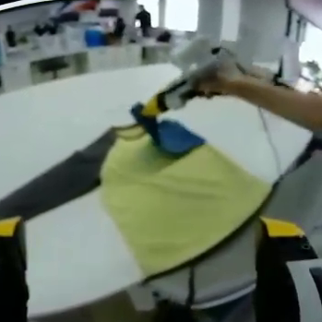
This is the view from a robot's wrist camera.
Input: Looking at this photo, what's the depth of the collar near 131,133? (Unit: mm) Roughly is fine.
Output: 606
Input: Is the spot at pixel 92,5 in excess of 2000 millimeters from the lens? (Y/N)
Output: Y.
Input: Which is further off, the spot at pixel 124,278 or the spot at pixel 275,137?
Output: spot at pixel 275,137
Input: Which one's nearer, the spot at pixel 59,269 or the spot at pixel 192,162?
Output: spot at pixel 59,269
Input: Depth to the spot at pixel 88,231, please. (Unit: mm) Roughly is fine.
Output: 342
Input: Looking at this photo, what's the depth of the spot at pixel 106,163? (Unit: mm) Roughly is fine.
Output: 487
